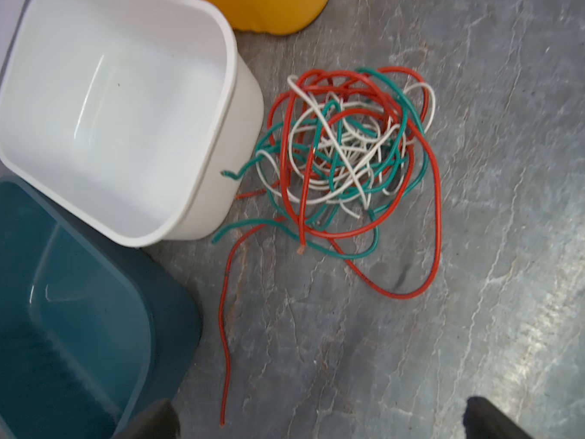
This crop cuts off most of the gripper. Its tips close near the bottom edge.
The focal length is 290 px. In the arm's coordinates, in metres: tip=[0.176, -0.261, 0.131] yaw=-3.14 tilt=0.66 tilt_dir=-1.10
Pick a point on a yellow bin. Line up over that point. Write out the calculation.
Yellow bin: pixel (281, 15)
Where the gripper would land: (367, 348)
Error right in the image: about -0.052 m
Error up in the image: about 0.226 m
Image right, in the arm's axes = (cos(yaw), sin(yaw)) = (cos(-3.14), sin(-3.14)) = (-1.000, -0.002)
Image up, in the arm's axes = (-sin(yaw), cos(yaw)) = (0.002, -1.000)
Move = error right * image right + error up * image up = -0.052 * (-1.000, -0.002) + 0.226 * (0.002, -1.000) = (0.052, -0.226) m
New position = tip + move = (0.176, -0.261) + (0.052, -0.226) = (0.228, -0.487) m
Distance to move = sqrt(0.052^2 + (-0.226)^2) = 0.232 m
Lined up already (within 0.02 m)? 0.232 >= 0.02, so no
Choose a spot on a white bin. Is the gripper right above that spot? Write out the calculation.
White bin: pixel (128, 109)
Where the gripper would land: (367, 348)
Error right in the image: about -0.235 m
Error up in the image: about 0.210 m
Image right, in the arm's axes = (cos(yaw), sin(yaw)) = (cos(-3.14), sin(-3.14)) = (-1.000, -0.002)
Image up, in the arm's axes = (-sin(yaw), cos(yaw)) = (0.002, -1.000)
Move = error right * image right + error up * image up = -0.235 * (-1.000, -0.002) + 0.210 * (0.002, -1.000) = (0.235, -0.210) m
New position = tip + move = (0.176, -0.261) + (0.235, -0.210) = (0.411, -0.471) m
Distance to move = sqrt(0.235^2 + (-0.210)^2) = 0.315 m
Lined up (within 0.02 m)? 0.315 >= 0.02, so no
